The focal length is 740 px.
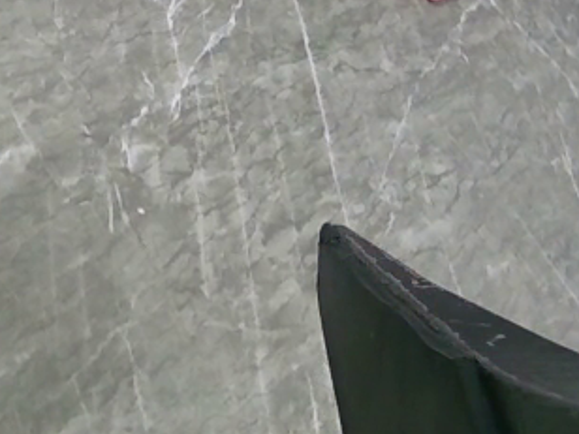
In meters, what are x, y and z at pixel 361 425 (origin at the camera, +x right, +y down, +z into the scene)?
(0.011, 0.033, 0.124)

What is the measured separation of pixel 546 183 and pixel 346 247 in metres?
0.504

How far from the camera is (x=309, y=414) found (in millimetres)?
416

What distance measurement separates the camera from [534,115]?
2.066 feet

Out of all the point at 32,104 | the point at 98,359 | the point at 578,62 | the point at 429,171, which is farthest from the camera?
the point at 578,62

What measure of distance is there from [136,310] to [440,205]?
0.793 feet

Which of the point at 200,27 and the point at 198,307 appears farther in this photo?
the point at 200,27

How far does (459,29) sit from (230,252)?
318mm

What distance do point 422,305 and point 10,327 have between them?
0.287 metres

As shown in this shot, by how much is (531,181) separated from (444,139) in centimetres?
8.1

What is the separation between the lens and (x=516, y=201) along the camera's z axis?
1.881ft

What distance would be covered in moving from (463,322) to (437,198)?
1.446 feet

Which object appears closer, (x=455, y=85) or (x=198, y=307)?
(x=198, y=307)

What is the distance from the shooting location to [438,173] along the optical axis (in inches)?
21.40

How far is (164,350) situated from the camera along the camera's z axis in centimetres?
38.3

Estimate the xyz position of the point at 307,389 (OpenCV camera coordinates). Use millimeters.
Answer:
(8, 94, 420)

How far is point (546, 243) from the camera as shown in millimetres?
573

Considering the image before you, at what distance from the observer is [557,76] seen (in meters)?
0.670

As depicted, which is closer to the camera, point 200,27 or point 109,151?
point 109,151

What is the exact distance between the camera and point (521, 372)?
8.3cm

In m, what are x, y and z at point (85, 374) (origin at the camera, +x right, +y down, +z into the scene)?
(-0.100, 0.078, 0.357)

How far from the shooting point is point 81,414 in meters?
0.349

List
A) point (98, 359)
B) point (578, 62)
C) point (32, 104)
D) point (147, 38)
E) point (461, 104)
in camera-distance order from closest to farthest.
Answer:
point (98, 359)
point (32, 104)
point (147, 38)
point (461, 104)
point (578, 62)
